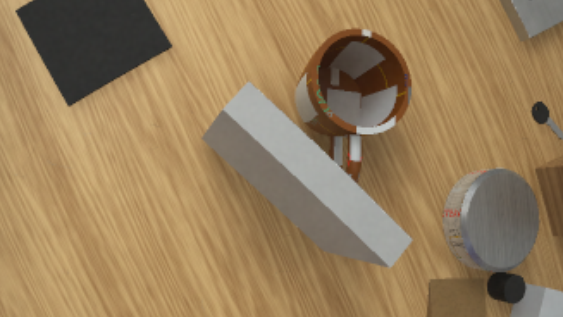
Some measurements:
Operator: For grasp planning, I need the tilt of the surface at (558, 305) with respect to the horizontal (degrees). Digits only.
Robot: 0
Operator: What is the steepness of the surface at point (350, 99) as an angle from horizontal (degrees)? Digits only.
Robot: 0
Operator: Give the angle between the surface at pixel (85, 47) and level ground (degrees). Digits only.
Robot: 0
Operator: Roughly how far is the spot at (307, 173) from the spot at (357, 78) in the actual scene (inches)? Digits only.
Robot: 6
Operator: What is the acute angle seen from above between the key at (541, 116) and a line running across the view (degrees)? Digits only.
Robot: 38
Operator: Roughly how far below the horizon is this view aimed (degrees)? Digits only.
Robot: 75
